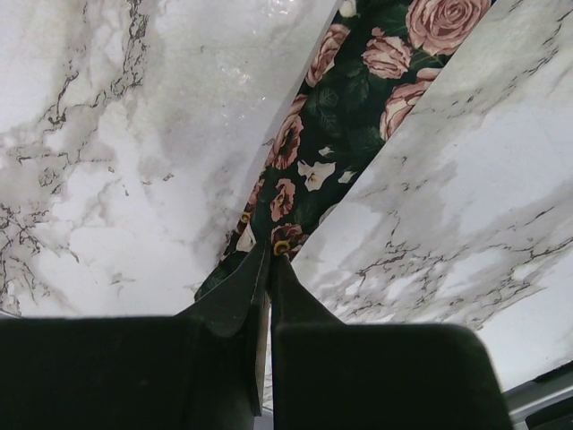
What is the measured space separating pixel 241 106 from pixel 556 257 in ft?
0.565

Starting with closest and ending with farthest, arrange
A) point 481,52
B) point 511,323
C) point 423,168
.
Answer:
point 481,52 < point 423,168 < point 511,323

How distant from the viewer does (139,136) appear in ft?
0.518

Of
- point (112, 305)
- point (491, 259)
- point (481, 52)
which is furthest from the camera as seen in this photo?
point (112, 305)

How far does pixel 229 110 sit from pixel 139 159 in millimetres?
52

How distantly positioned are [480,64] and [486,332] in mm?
164

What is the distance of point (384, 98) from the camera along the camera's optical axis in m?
0.123

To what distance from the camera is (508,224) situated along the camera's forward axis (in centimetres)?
16.7

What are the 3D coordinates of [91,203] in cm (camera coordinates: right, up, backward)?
(-10.4, 0.8, -18.4)

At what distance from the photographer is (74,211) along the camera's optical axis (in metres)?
0.188

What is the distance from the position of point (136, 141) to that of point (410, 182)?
12.6cm

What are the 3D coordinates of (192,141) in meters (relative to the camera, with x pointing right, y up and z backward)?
(-0.043, 0.035, -0.157)

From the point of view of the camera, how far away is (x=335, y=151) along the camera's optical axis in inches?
5.25

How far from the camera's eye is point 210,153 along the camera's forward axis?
16.0 centimetres

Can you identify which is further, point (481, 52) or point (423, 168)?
point (423, 168)

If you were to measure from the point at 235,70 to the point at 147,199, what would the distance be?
0.269 feet

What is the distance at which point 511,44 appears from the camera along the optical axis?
122 millimetres

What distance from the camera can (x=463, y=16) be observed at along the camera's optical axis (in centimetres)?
11.4

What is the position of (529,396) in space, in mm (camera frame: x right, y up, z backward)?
(179, -131, -258)

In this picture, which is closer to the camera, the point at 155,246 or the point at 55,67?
the point at 55,67

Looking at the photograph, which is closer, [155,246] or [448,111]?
[448,111]

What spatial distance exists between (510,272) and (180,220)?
0.583 feet

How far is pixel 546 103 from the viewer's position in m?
0.133
